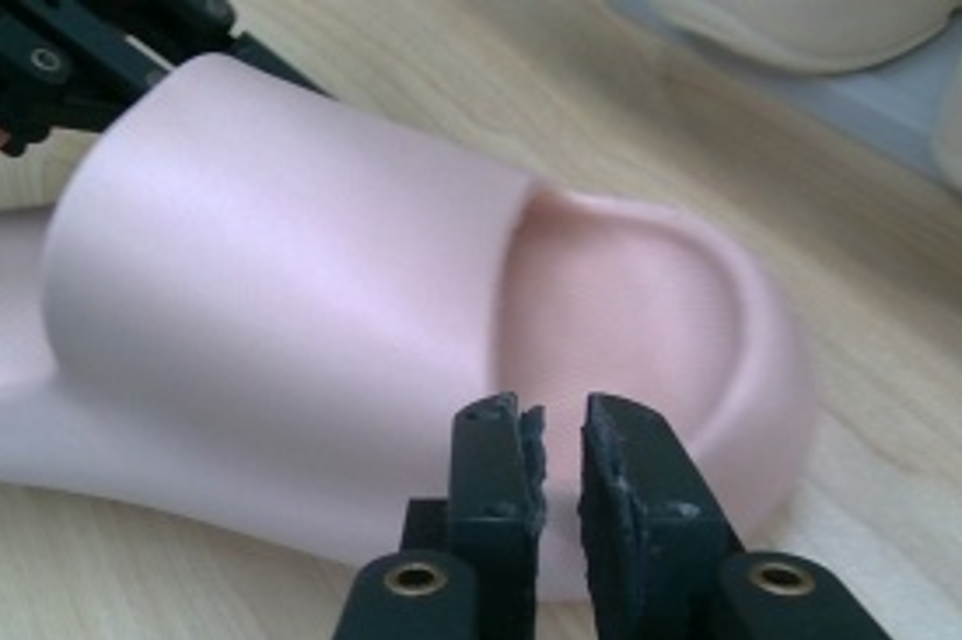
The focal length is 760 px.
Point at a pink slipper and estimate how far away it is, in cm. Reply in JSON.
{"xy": [201, 344], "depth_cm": 14.9}
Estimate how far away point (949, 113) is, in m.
0.166
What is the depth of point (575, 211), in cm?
17.7
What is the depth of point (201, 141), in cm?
15.5
